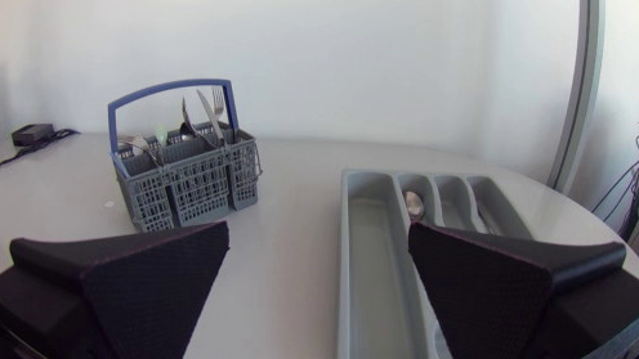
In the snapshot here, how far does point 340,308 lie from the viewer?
27.1 cm

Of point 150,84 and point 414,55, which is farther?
point 150,84

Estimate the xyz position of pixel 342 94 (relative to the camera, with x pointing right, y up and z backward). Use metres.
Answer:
(0.058, 0.217, -0.727)

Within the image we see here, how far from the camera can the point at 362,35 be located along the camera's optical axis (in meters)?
0.651

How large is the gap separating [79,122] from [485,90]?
137.2 centimetres

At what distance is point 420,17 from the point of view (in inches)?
24.21

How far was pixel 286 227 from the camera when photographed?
45.1 centimetres

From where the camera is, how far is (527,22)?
0.574 meters

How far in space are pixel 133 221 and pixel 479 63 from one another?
0.857 m

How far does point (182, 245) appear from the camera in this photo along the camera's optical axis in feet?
0.224

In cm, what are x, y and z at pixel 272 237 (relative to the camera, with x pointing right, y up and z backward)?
(-7.0, -8.7, -42.8)

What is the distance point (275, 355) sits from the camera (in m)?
0.256

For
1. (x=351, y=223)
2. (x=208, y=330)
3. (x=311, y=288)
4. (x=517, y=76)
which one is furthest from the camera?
(x=517, y=76)

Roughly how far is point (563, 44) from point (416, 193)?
2.324ft

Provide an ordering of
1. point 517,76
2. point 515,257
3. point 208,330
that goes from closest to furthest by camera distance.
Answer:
point 515,257 → point 208,330 → point 517,76

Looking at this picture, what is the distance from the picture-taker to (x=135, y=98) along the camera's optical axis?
0.355 meters

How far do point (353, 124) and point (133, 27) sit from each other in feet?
2.368

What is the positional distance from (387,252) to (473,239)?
1.136 ft

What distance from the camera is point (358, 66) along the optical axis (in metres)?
0.690

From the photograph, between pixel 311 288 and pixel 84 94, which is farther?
pixel 84 94

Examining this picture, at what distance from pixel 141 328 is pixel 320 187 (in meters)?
0.514

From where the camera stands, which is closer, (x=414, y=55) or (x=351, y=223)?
(x=351, y=223)

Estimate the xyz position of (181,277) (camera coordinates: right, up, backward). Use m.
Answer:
(-0.037, -0.027, -0.069)
